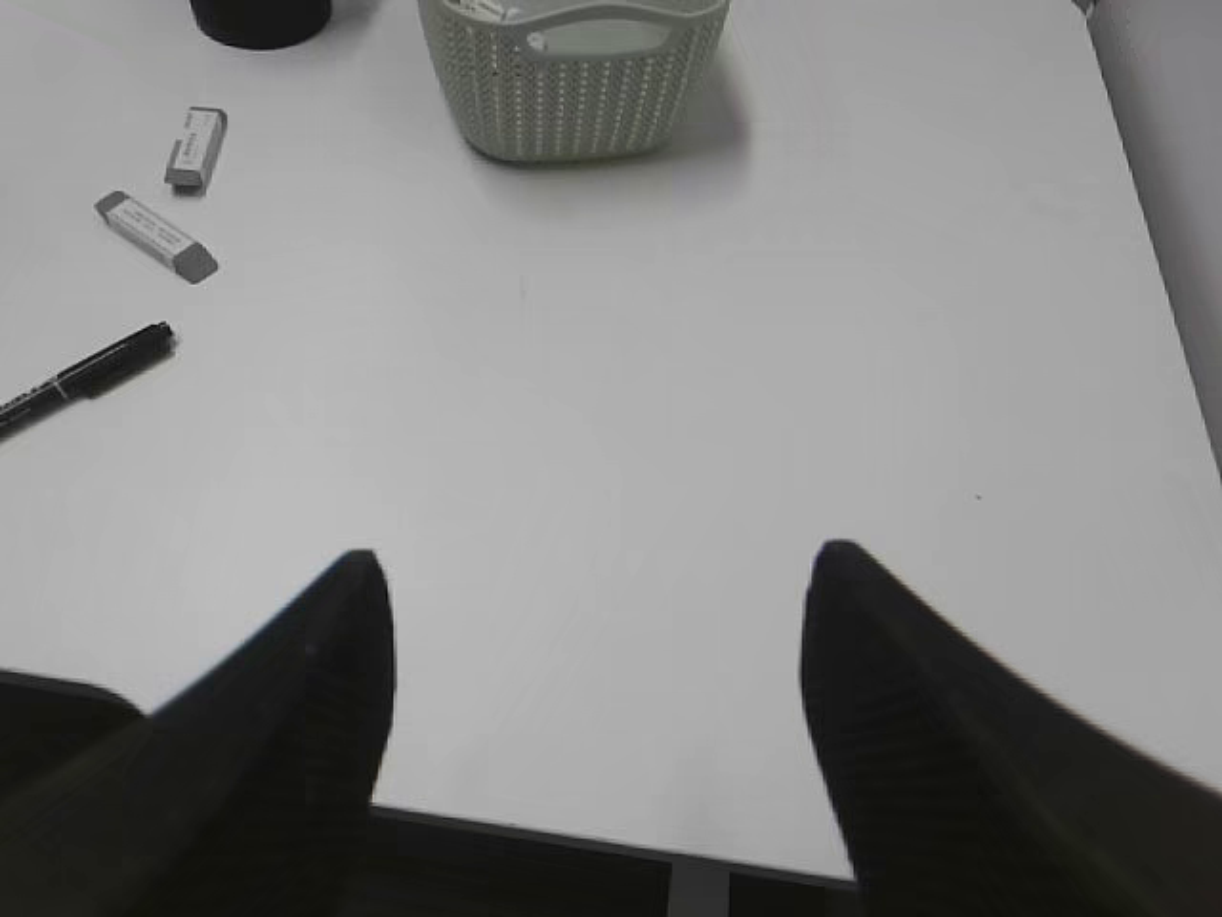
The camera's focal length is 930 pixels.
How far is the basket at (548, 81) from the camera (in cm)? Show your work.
Real size ≈ 12.9 cm
Edge pixels: (440, 81), (699, 81)
Apparent size = 699 − 440 = 259 px
Depth = focal length × real size ÷ apparent size = 930 × 12.9 ÷ 259 = 46.3 cm
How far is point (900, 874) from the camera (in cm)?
9.2
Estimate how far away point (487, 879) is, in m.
0.319
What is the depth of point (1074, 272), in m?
0.483
